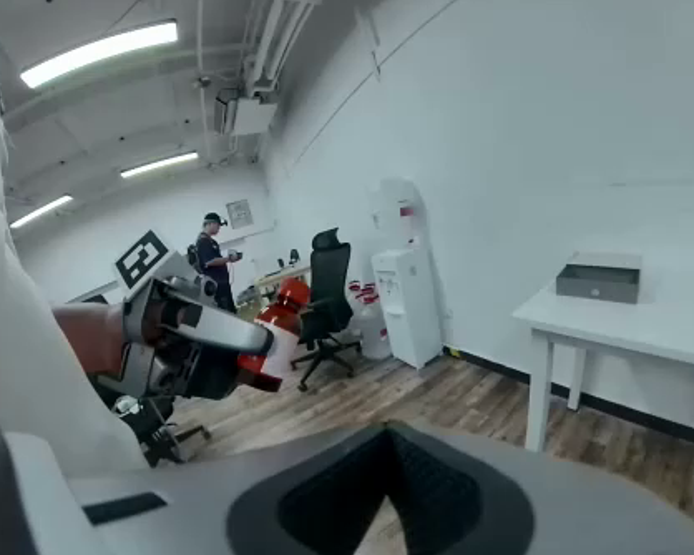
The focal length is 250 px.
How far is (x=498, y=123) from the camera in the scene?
800mm

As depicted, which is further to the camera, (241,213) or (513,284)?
(241,213)

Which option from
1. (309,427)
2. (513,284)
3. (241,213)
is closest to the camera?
(513,284)

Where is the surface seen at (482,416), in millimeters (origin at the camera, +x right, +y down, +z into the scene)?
(623, 655, 968)

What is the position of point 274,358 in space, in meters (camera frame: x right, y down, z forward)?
(-0.053, 0.057, 0.175)

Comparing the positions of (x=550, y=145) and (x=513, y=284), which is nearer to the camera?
(x=550, y=145)

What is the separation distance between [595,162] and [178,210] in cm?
488.2

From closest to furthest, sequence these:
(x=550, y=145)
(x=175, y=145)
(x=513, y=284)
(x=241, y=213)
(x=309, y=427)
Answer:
(x=550, y=145) → (x=513, y=284) → (x=309, y=427) → (x=175, y=145) → (x=241, y=213)

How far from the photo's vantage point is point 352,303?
1.851m

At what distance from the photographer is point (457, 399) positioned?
3.666 ft

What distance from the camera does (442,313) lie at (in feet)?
4.737

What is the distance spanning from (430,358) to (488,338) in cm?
41.2

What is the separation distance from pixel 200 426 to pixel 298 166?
2.580 metres

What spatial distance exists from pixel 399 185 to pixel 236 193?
3.731 meters

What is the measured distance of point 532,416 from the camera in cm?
56.0

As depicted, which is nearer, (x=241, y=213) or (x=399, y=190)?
(x=399, y=190)

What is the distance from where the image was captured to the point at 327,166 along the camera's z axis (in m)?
2.135

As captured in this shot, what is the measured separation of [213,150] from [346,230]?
2831 millimetres

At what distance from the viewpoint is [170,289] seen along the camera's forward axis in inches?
8.24

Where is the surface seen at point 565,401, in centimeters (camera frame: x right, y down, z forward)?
(100.5, 57.3, 82.1)

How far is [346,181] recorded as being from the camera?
76.56 inches

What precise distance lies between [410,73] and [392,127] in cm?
30.9

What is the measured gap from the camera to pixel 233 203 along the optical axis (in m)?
4.204
